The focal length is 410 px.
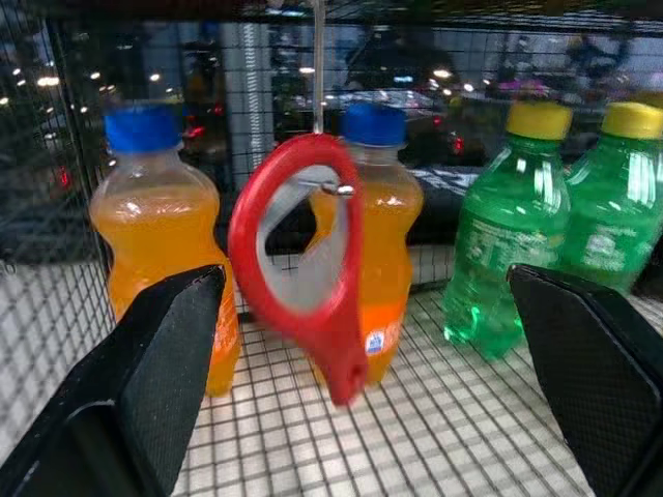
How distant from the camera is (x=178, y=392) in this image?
0.07 m

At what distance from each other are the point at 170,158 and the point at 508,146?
192 millimetres

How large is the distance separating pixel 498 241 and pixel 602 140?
8.8 centimetres

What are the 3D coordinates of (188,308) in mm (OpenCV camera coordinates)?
(-28, 11, 77)

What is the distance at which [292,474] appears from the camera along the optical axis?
0.20 m

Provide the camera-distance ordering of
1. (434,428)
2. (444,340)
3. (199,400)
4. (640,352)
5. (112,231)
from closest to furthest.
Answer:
(640,352) < (199,400) < (112,231) < (434,428) < (444,340)

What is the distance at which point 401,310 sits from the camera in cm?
23.9

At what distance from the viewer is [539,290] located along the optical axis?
9.0cm

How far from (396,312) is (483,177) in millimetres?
104

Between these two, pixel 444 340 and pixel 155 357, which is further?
pixel 444 340

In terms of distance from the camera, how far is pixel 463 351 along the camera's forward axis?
0.959 feet

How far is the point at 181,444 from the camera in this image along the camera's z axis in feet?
0.24

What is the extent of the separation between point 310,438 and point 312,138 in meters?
0.18

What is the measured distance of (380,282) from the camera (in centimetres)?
22.2

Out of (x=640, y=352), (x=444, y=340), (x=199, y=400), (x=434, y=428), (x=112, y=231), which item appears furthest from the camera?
(x=444, y=340)

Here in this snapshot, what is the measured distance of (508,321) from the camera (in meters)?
0.28

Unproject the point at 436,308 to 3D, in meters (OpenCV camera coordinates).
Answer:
(0.083, 0.048, 0.341)

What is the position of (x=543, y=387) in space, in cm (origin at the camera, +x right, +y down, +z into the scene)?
(4.3, 2.9, 8.5)

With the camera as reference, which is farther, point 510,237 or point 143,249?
point 510,237

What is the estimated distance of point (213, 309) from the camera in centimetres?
9.2

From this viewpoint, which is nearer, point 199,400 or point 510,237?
point 199,400

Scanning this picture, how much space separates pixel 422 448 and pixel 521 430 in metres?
0.06

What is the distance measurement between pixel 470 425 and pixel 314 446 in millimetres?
90
